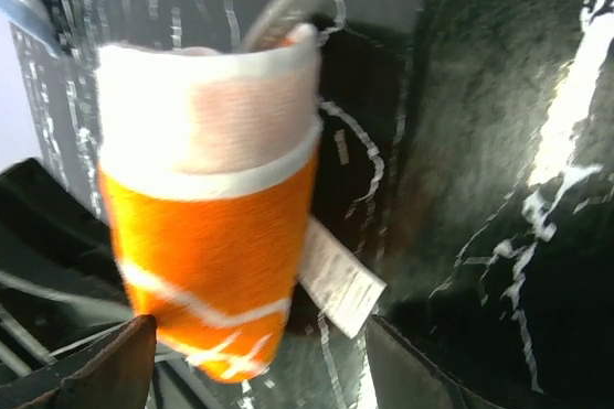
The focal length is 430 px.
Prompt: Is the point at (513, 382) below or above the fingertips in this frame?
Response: Below.

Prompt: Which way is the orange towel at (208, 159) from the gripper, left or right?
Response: Left.

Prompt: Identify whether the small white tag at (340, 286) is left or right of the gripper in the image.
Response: Right.

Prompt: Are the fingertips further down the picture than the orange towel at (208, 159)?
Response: Yes.

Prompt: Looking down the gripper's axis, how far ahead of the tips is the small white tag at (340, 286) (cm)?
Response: ~2.0 centimeters.

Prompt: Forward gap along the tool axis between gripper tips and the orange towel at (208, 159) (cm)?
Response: ~1.4 centimeters.

